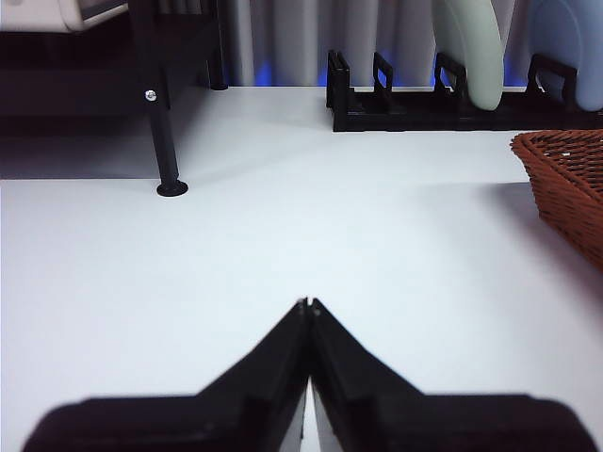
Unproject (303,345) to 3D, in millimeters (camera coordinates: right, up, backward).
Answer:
(-1, -30, -107)

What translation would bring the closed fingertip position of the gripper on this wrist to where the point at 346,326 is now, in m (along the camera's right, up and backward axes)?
(0.024, -0.036, -0.135)

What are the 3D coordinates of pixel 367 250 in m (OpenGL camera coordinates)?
(0.046, -0.019, -0.335)

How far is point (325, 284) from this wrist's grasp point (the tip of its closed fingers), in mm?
168

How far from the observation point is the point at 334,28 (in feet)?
2.367

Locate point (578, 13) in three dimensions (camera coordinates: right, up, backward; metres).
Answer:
(0.318, 0.252, -0.505)

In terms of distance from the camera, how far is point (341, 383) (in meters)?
0.081

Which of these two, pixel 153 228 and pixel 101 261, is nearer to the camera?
pixel 101 261

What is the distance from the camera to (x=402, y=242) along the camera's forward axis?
346mm

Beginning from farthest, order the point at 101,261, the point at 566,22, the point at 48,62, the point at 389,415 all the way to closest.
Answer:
the point at 566,22 > the point at 48,62 > the point at 101,261 > the point at 389,415

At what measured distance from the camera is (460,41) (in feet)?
1.715

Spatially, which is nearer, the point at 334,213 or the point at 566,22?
the point at 334,213

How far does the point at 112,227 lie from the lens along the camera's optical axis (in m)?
0.355

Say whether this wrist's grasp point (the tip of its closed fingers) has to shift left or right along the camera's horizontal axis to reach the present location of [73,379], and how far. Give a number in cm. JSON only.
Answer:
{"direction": "left", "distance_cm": 12.7}

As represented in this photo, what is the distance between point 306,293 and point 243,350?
62 mm

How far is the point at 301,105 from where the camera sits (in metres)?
0.639

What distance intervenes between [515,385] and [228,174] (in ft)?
1.042

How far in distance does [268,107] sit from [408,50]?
284 mm

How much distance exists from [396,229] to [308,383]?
0.255 meters

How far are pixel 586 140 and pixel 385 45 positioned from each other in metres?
0.452

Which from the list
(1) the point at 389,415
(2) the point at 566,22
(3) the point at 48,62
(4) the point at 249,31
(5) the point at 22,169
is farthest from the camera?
(4) the point at 249,31

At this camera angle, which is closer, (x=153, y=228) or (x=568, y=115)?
(x=153, y=228)

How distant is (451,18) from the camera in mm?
526

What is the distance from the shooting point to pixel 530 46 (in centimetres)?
64.4

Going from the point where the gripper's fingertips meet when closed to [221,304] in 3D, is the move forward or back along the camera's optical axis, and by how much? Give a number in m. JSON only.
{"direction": "forward", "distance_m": 0.148}

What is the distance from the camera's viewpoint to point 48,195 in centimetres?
39.6

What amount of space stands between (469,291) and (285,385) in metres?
0.242
